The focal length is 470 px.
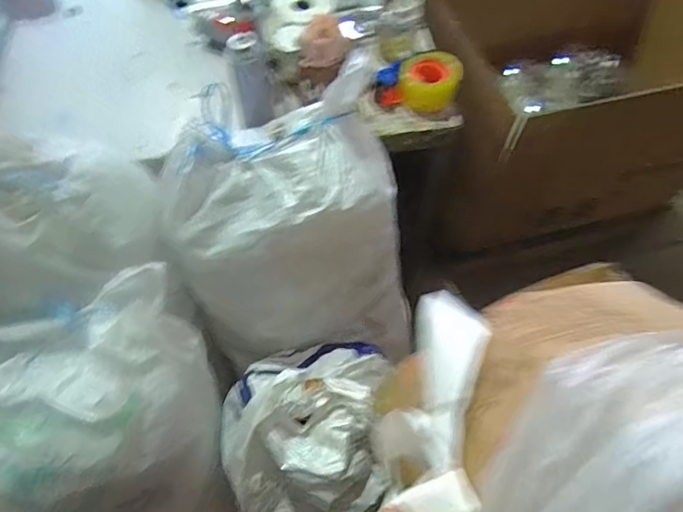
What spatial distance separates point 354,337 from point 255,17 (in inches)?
25.55

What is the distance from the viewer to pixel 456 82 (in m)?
0.911

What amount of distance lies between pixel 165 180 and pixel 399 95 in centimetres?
48.7

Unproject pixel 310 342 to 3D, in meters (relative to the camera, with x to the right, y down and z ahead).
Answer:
(-0.063, 0.173, 0.927)

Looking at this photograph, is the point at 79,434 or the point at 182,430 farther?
the point at 182,430

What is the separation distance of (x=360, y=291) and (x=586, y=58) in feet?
3.165

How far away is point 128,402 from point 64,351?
130 millimetres

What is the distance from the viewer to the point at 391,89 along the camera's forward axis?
931 millimetres

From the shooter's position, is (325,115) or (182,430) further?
(325,115)

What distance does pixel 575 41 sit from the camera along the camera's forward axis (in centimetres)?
137.5

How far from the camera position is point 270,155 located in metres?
0.751

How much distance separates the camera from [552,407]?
1.211ft

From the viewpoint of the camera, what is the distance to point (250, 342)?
3.049ft

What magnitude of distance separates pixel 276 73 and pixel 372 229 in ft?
1.291

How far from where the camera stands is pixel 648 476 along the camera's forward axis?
10.81 inches

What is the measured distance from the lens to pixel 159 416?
67.2 cm

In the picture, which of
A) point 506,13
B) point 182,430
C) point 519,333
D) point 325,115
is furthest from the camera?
point 506,13

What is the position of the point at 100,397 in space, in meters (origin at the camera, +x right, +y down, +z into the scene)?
(-0.336, 0.197, 0.622)

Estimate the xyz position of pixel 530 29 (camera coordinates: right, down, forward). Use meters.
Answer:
(0.531, -0.643, 1.370)

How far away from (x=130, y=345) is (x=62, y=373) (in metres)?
0.112

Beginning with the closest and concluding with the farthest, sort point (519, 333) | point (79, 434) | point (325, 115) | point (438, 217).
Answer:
point (519, 333) < point (79, 434) < point (325, 115) < point (438, 217)

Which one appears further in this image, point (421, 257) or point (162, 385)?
point (421, 257)

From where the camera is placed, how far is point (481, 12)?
1340 mm
